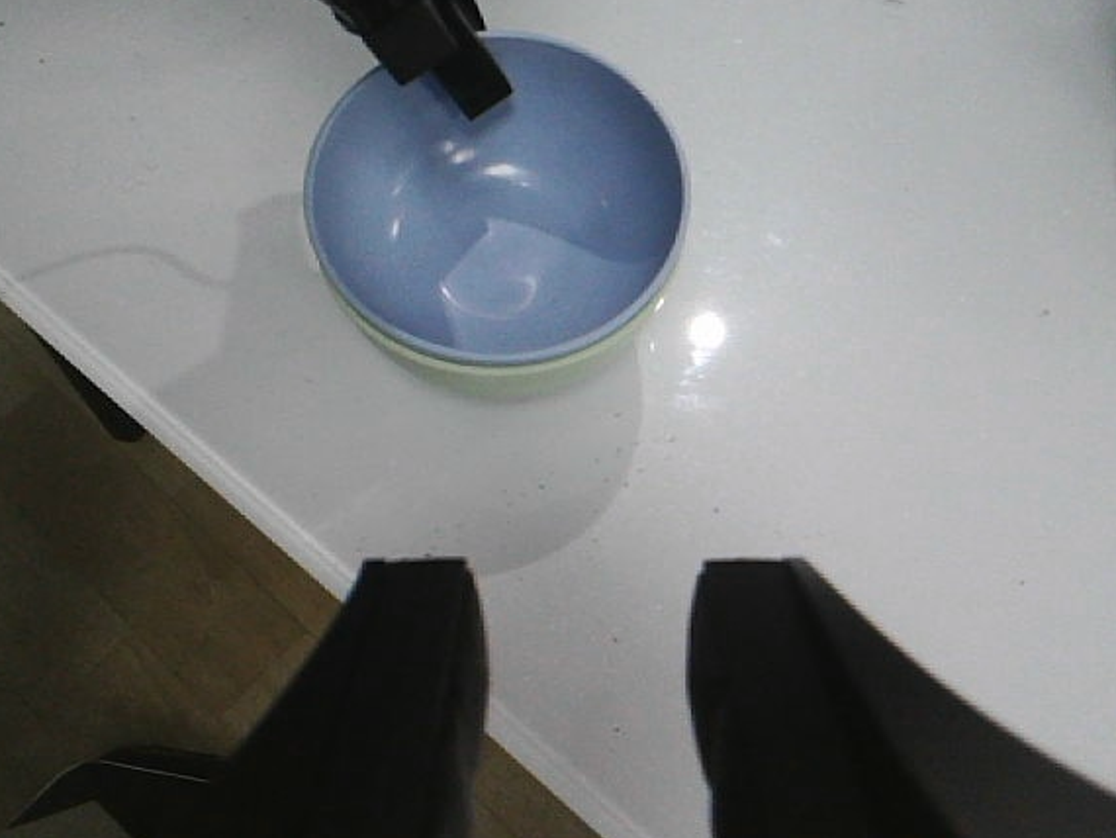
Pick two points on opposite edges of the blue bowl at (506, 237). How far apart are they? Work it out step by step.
Real size: about 13.4 cm
Edges: (319, 259), (677, 151)
Size in pixels = sqrt((677 - 319)^2 + (259 - 151)^2) = 374 px
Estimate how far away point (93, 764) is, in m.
0.94
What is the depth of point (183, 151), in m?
0.44
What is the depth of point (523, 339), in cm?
37.6
